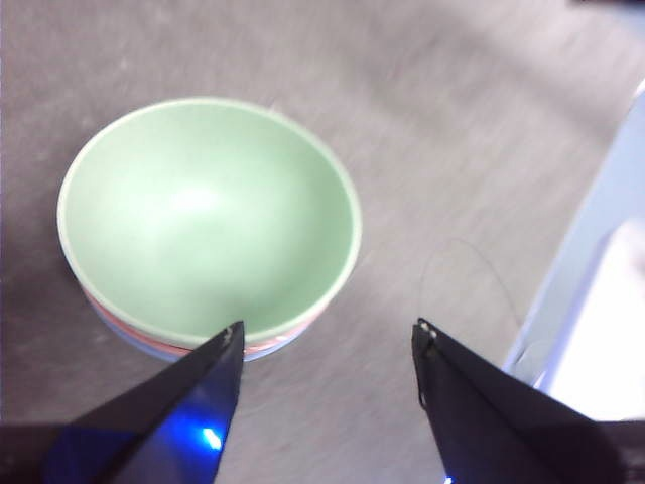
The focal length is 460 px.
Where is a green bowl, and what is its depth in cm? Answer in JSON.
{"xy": [209, 216], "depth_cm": 32.9}
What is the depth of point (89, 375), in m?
0.289
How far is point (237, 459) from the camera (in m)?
0.293
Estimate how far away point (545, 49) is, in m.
0.589
